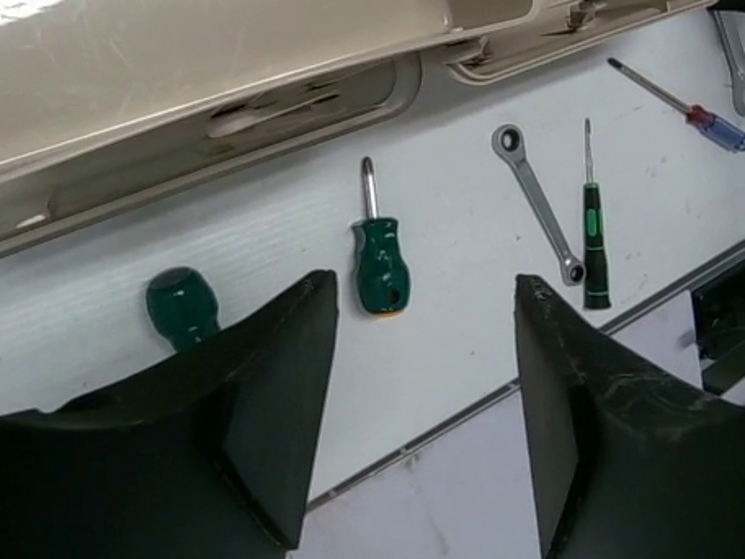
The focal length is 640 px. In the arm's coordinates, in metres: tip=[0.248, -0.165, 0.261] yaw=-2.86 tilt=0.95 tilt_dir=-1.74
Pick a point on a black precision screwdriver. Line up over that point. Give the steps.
Black precision screwdriver: at (592, 239)
Where the gripper would land: (212, 221)
Offset right in the picture ≈ 0.277 m
Offset up in the picture ≈ -0.025 m
Picture right, in the arm's axes = (cos(yaw), sin(yaw)) = (cos(-2.86), sin(-2.86)) = (-0.961, -0.278)
Picture up, in the arm's axes = (-sin(yaw), cos(yaw)) = (0.278, -0.961)
Move = offset right × picture right + offset up × picture up = 0.277 × (-0.961, -0.278) + (-0.025) × (0.278, -0.961) = (-0.273, -0.053) m
New position = tip + move = (0.248, -0.165) + (-0.273, -0.053) = (-0.025, -0.218) m
Distance to move = √((-0.273)² + (-0.053)²) = 0.278 m
Already lined up (within 0.02 m)? 0.278 ≥ 0.02, so no
